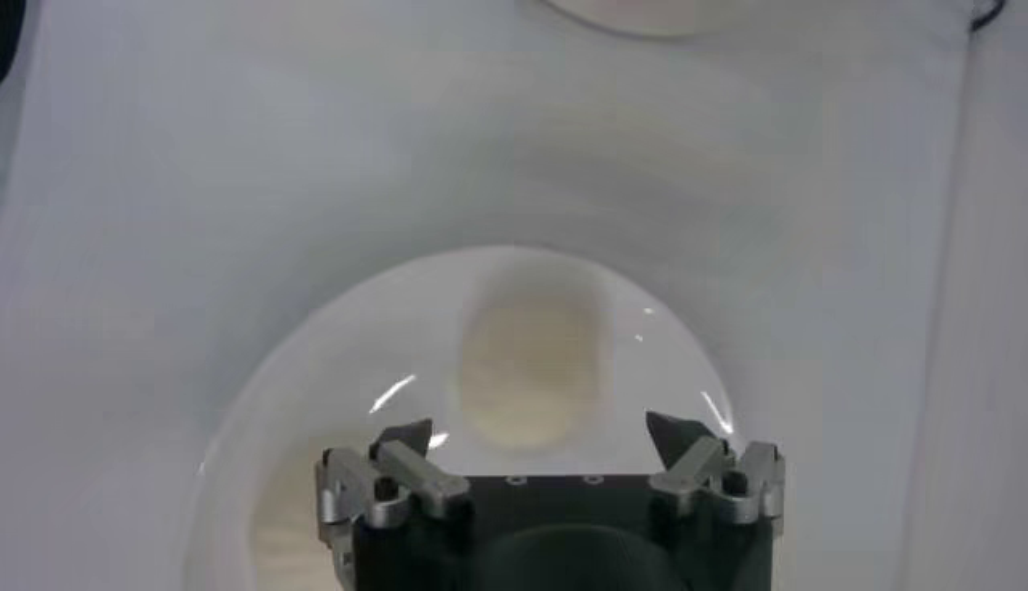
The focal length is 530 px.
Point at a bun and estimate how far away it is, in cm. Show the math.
Pixel: (530, 373)
Endpoints: (529, 289), (529, 448)
Apparent span = 448 - 289 = 159 px
Actual span: about 9.5 cm
Distance = focal length * actual span / apparent span = 530 * 9.5 / 159 = 31.7 cm
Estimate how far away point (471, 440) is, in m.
0.30
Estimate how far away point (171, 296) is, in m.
0.26
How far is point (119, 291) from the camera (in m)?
0.25
